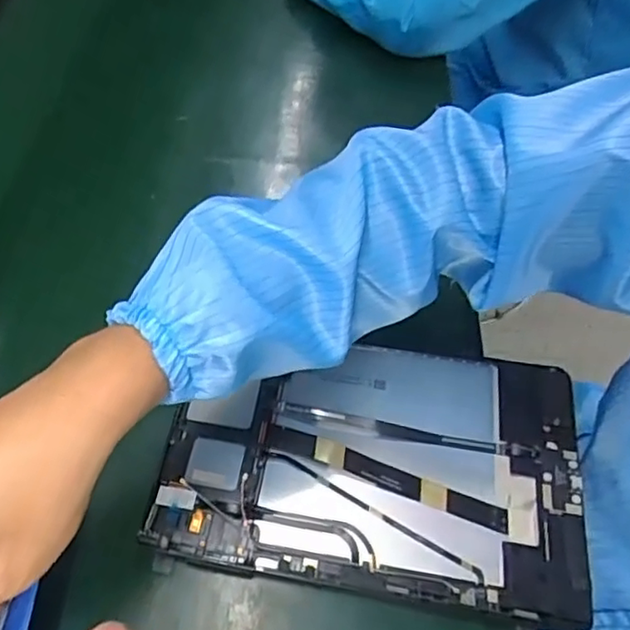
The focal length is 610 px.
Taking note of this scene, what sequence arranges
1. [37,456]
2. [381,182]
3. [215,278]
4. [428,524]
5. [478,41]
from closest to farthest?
[37,456], [215,278], [381,182], [428,524], [478,41]

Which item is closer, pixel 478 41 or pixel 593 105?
pixel 593 105

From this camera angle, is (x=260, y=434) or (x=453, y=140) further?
(x=260, y=434)

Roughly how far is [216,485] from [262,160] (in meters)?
0.289

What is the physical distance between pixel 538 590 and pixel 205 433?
7.91 inches

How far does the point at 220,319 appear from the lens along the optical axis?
0.267 m

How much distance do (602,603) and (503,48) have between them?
21.63 inches

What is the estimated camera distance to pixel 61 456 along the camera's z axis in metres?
0.244

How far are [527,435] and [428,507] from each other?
7.8cm

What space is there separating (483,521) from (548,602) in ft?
0.156

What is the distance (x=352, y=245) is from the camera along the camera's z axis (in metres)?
0.293

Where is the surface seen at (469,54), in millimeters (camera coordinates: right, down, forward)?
(163, -276, 637)

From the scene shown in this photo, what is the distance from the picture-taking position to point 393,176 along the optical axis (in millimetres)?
315

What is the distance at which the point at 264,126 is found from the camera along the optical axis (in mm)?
564

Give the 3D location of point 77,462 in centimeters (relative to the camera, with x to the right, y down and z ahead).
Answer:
(-9.7, 6.0, 24.8)

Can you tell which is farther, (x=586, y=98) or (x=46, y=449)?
(x=586, y=98)

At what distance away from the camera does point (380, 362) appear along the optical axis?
0.402 meters

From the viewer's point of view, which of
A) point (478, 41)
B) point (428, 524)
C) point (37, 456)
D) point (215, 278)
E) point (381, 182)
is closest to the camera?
point (37, 456)

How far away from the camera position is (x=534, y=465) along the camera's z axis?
366 millimetres

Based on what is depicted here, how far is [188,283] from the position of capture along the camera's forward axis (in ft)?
0.882

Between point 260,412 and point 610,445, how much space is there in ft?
0.649

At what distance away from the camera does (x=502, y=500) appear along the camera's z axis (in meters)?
0.359

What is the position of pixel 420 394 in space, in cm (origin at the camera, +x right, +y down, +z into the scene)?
(6.7, 5.0, 39.2)
